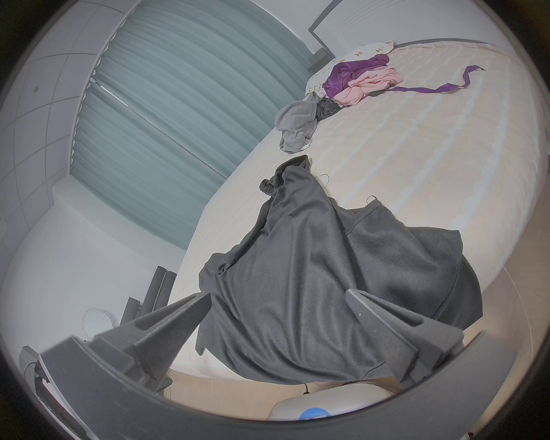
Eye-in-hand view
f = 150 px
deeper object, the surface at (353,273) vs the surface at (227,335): the surface at (227,335)
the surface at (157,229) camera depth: 2.035 metres
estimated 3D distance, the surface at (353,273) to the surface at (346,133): 0.345 metres
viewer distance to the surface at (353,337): 0.116 metres
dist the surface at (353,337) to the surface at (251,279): 0.211 metres
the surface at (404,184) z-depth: 0.158 metres
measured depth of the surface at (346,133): 0.323 metres
